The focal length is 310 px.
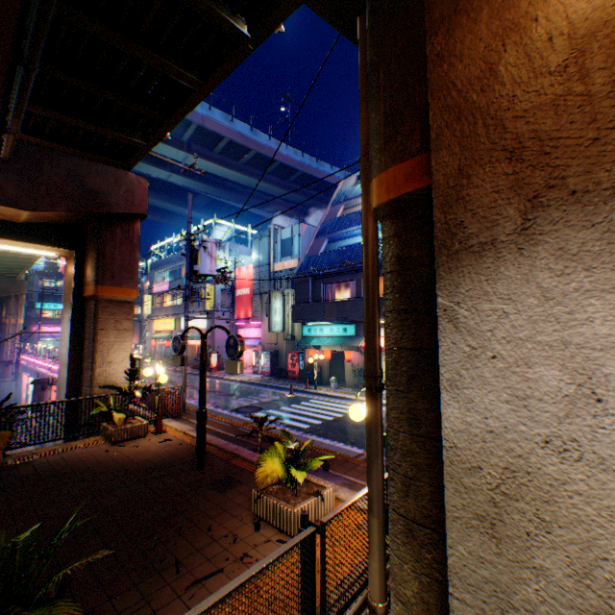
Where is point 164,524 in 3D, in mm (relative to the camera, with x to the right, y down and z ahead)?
(-2416, 3669, 5207)

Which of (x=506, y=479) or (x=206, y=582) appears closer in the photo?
(x=506, y=479)

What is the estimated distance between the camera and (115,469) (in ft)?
24.1

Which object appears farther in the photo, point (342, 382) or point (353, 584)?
point (342, 382)

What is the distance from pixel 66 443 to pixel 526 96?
1237 centimetres

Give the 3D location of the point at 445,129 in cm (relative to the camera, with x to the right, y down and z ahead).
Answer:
(113, -146, 252)

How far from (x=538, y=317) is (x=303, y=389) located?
58.2ft

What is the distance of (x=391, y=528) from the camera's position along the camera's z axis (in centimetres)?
309

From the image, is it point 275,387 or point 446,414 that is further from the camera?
point 275,387

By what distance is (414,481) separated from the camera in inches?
114

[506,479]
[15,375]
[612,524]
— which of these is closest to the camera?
[612,524]

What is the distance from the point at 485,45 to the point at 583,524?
3.35 metres

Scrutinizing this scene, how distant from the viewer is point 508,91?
223cm

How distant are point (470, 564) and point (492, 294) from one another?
1.94 m

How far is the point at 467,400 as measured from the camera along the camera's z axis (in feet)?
7.50

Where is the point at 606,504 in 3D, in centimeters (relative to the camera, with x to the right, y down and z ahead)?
(172, 114, 177)

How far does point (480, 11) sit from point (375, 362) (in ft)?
10.7

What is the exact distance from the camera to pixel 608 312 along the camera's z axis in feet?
5.95

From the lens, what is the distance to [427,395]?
9.37 ft

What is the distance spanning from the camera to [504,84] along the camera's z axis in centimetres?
226

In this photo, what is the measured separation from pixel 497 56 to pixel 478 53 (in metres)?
0.16

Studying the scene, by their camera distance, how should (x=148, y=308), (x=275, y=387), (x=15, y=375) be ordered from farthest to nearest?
(x=148, y=308), (x=15, y=375), (x=275, y=387)

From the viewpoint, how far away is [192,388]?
20594 millimetres
